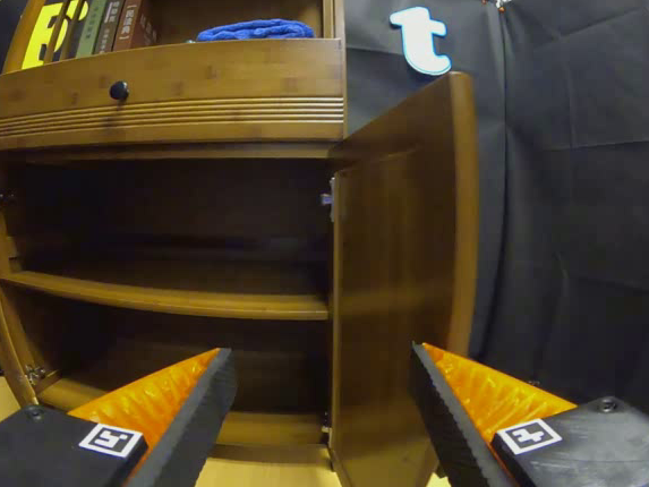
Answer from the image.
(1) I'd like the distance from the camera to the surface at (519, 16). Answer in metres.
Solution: 0.889 metres
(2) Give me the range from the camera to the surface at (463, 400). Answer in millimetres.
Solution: 101 millimetres
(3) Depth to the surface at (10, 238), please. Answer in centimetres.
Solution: 44.3 centimetres
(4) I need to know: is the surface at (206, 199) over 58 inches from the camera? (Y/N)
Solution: N
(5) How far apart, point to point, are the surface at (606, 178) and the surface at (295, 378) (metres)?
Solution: 0.912 metres
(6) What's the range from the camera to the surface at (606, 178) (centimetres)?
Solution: 68.9 centimetres
